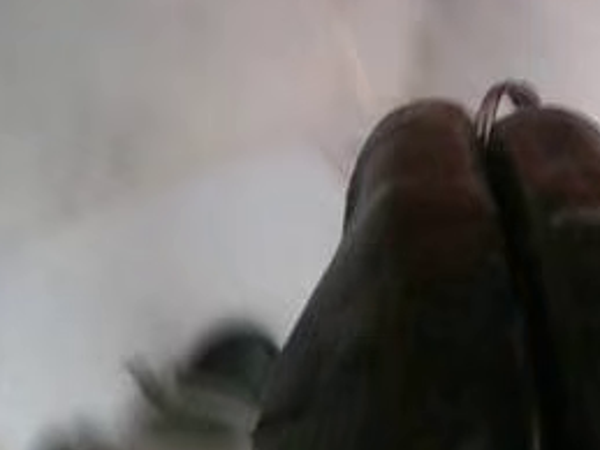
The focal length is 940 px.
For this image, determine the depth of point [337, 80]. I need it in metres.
0.643 m
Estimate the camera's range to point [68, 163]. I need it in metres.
0.650 m
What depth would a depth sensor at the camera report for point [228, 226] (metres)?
0.650 m
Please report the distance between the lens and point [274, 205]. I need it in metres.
0.649 m
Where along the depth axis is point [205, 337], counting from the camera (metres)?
0.656 m
